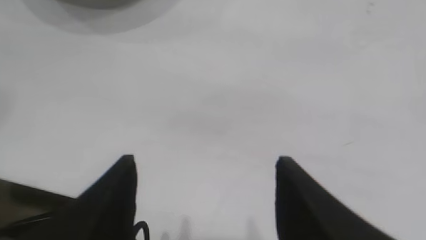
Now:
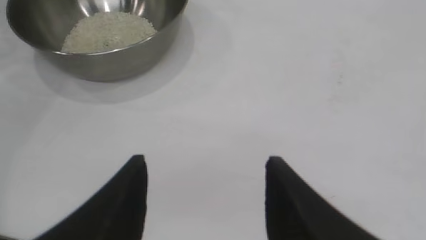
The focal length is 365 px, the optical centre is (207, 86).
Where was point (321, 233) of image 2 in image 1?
on the gripper
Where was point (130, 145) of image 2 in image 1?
[132, 82]
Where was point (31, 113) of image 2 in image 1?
[21, 47]
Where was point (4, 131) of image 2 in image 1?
out of view
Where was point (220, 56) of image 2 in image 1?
out of view
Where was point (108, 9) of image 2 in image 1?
out of view
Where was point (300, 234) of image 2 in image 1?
on the gripper
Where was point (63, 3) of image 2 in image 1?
out of view
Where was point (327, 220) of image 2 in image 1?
on the gripper
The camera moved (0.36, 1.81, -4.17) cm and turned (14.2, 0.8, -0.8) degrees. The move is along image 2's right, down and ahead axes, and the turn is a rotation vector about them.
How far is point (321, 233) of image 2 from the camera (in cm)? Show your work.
Match in image 1: it moves with the camera, so can't triangulate
Depth by eye ≈ 7.7 cm
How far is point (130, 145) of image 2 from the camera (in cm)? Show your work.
Match in image 1: (132, 82)
Lens distortion: small
Corrected for the turn = (132, 82) rotated by (-14.2, -0.8, 0.8) degrees = (124, 173)
Parallax in y = 173 − 145 = 28 px
Pixels from centre = 173 − 86 = 87 px
Depth = (focal length × move down − pixels from centre × move ahead) ÷ parallax = (365 × 1.81 − 87 × (-4.17)) ÷ 28 = (660.65 − (-362.79)) ÷ 28 = 1023.44 ÷ 28 = 36.6 cm
